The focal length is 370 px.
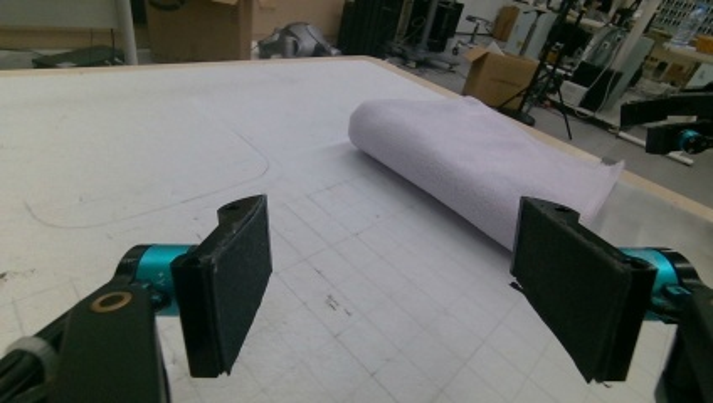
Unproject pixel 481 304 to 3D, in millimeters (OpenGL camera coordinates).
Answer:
(70, -58, -204)

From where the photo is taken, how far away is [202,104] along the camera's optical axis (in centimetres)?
33.8

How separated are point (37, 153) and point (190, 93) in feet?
0.495

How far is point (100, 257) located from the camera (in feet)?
0.582

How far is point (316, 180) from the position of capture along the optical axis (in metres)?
0.273

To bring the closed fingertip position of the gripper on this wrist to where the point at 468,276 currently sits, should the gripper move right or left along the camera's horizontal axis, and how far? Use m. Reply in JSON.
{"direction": "right", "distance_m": 0.058}

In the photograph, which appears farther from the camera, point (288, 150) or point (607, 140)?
point (607, 140)

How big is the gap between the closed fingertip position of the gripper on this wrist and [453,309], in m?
0.107

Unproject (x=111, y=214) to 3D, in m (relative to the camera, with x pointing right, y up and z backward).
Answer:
(-0.138, -0.007, -0.203)

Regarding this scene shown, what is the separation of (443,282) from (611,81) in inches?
134.72

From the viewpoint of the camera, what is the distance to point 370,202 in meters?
0.265

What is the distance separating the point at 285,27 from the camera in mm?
2406

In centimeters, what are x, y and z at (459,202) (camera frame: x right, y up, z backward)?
(7.0, -0.1, -24.7)

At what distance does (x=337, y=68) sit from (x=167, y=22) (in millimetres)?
1961

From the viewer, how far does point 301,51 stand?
2371 millimetres

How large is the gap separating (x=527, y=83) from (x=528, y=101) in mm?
144

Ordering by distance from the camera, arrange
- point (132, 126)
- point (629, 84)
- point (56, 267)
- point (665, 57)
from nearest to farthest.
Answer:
1. point (56, 267)
2. point (132, 126)
3. point (629, 84)
4. point (665, 57)

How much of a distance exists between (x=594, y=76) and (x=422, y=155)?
10.955 ft

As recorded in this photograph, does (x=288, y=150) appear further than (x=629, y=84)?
No

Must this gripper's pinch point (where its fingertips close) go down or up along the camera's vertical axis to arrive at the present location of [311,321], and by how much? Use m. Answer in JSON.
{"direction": "down", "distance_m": 0.049}

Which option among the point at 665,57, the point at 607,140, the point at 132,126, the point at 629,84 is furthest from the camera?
the point at 665,57

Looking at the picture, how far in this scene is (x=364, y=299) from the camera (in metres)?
0.190

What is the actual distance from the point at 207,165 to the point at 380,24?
2.987 meters

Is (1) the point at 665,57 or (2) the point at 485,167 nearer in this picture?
(2) the point at 485,167

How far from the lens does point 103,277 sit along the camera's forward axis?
169 mm

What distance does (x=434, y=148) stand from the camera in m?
0.263

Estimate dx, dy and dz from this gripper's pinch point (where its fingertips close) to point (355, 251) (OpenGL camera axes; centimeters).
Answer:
(-1.0, -2.2, -10.6)
